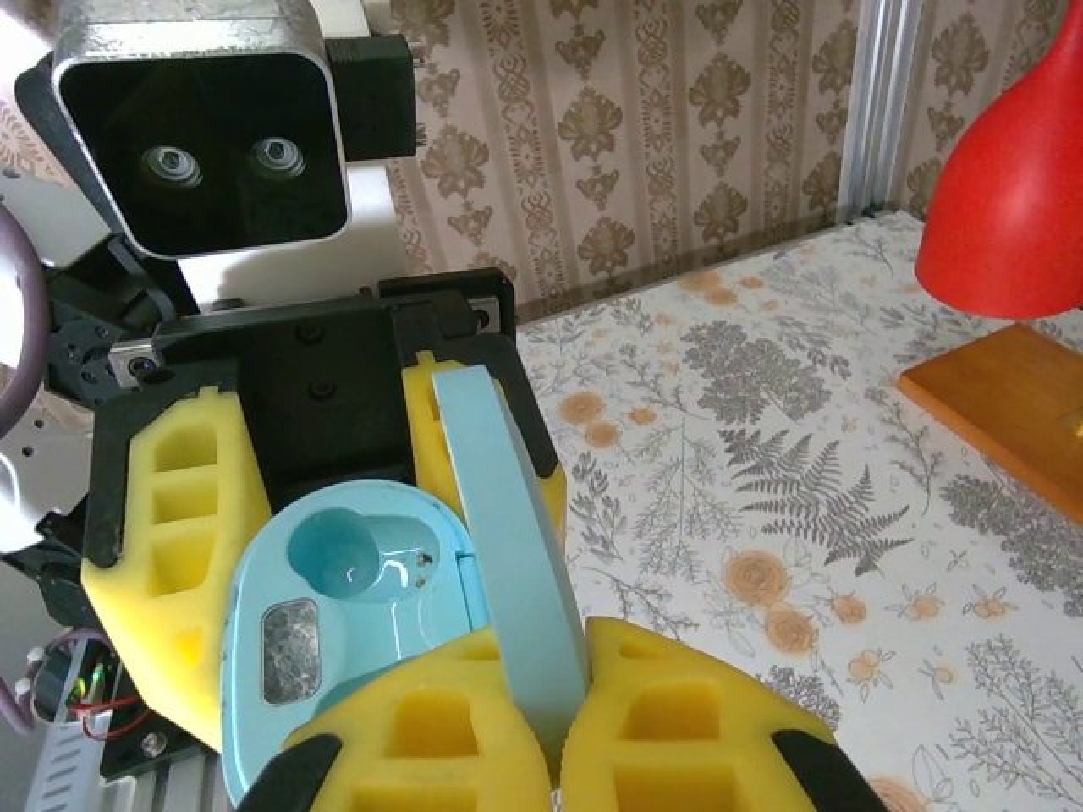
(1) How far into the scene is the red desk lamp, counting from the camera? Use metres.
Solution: About 0.307 m from the camera.
